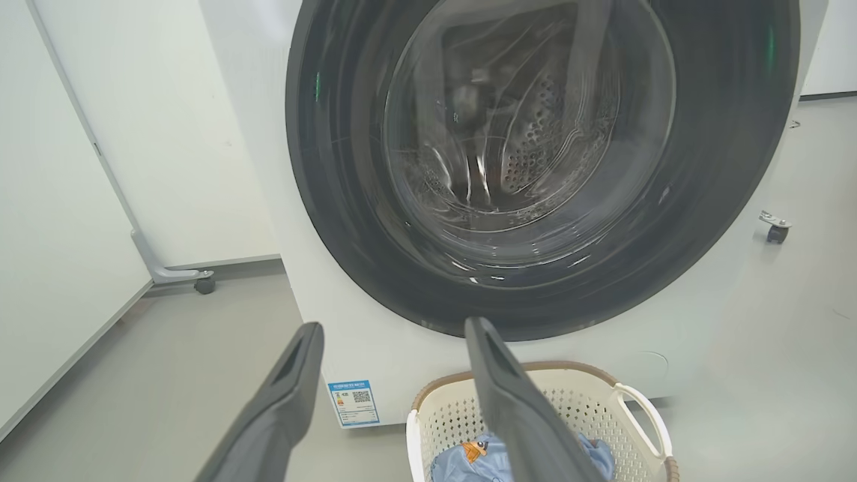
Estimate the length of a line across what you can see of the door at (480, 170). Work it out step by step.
Actual span ~ 46.8 cm
Endpoints: (293, 170), (765, 170)
Span in pixels = 765 - 293 = 472 px
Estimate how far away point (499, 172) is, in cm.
45.8
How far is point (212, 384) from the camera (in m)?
0.780
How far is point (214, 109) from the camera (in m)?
0.883
